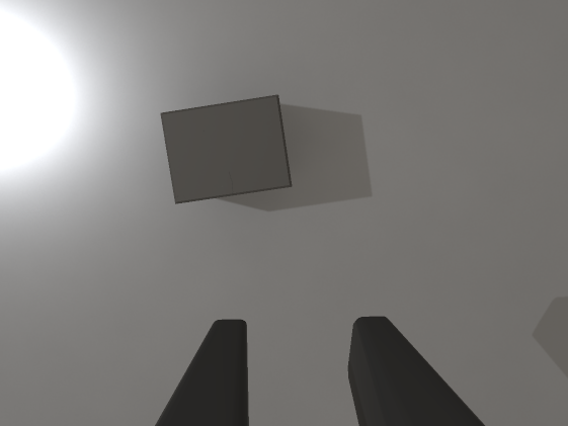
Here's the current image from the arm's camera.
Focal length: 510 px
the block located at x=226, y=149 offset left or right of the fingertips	Left by 1.5 cm.
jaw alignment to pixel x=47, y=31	Left by 8.8 cm, up by 2.5 cm.
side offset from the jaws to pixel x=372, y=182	Right by 4.3 cm.
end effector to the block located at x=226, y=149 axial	8.7 cm.
